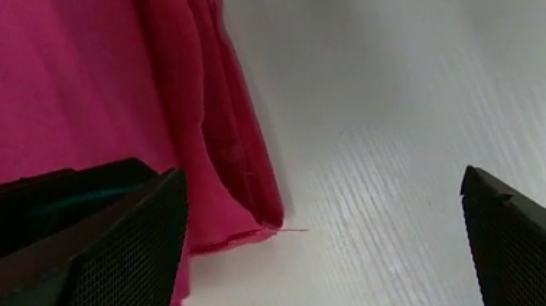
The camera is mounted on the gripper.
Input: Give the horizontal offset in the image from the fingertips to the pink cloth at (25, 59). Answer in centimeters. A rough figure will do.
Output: About 18 centimeters left, I think.
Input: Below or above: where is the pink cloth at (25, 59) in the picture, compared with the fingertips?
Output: In the picture, the pink cloth at (25, 59) is above the fingertips.
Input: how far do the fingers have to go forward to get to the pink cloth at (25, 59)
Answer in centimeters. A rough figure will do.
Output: 16 centimeters in the pointing direction.
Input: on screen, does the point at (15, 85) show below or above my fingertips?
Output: The point at (15, 85) appears above the fingertips in the shot.
